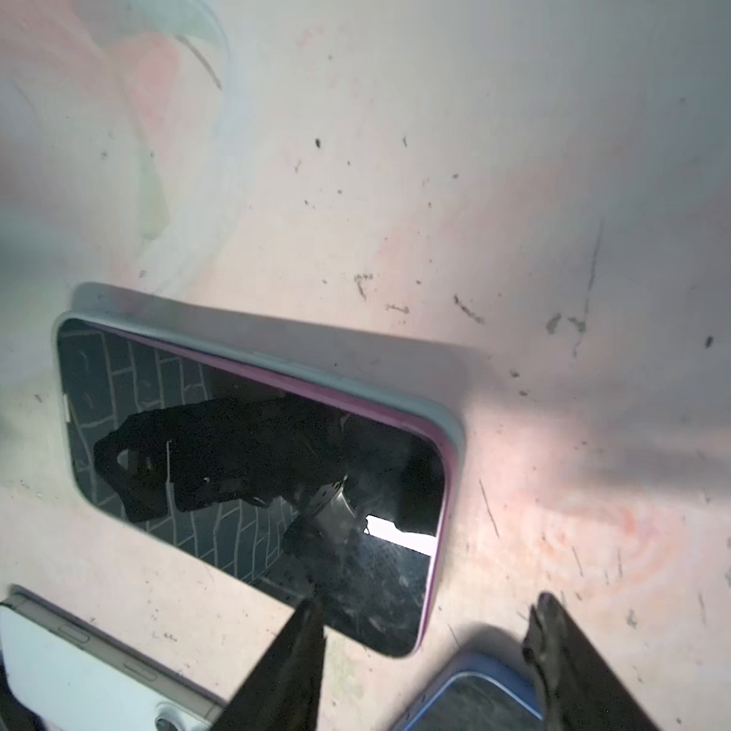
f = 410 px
Would the pale grey phone case located at [270, 363] need to move right or left in this photo to end up aligned with the gripper?
1) left
2) right
=> 2
In the photo, is the pale grey phone case located at [270, 363] right or left of the blue-edged phone located at [479, 695]?
1) right
2) left
=> 2
Which vertical direction in the image takes the gripper toward the pale grey phone case located at [270, 363], down or up?
1) up
2) down
=> 1
